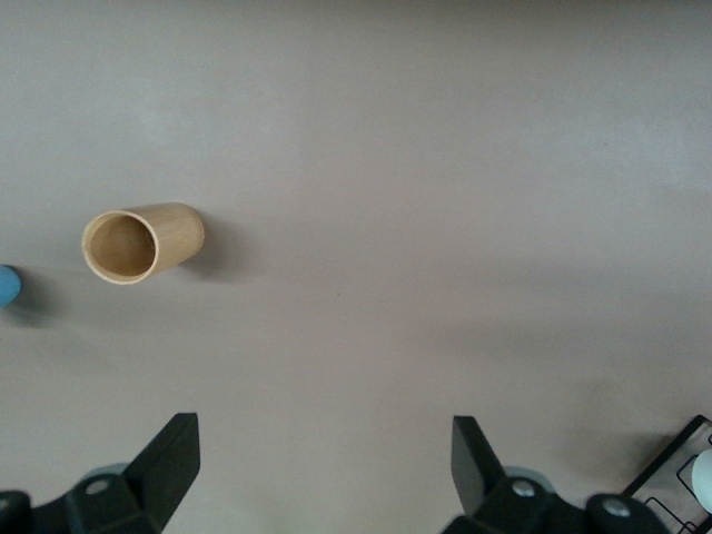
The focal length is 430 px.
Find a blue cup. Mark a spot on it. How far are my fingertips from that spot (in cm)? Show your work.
Where the fingertips would meet: at (330, 425), depth ≈ 16.4 cm
Blue cup: at (11, 284), depth ≈ 57.7 cm
Forward = object depth − fingertip depth = 57.7 − 16.4 = 41.3 cm
Right of the fingertips ≈ -45.9 cm
Down from the fingertips ≈ -3.9 cm
Distance = √(forward² + right² + down²) = √(41.3² + (-45.9)² + (-3.9)²) = 61.9 cm
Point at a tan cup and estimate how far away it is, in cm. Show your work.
Pixel: (131, 244)
Edges: (84, 252), (203, 236)
Size in the image = √((203 − 84)² + (252 − 236)²) = 120 px
Actual size ≈ 13.7 cm
Depth = focal length × actual size / size in the image = 430 × 13.7 / 120 = 49.1 cm
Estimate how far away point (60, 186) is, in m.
0.568
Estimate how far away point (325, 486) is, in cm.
65.2
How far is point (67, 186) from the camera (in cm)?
56.7
